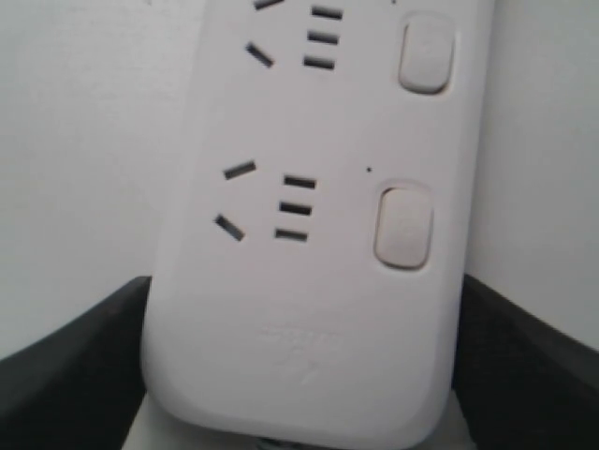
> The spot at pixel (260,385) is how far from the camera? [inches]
3.9 in
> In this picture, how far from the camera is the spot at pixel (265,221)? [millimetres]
105 mm
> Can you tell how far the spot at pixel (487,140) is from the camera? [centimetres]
14.3 cm
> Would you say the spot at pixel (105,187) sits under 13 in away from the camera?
yes
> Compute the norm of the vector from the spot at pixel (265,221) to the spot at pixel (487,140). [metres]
0.080 m
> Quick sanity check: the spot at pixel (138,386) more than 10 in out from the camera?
no
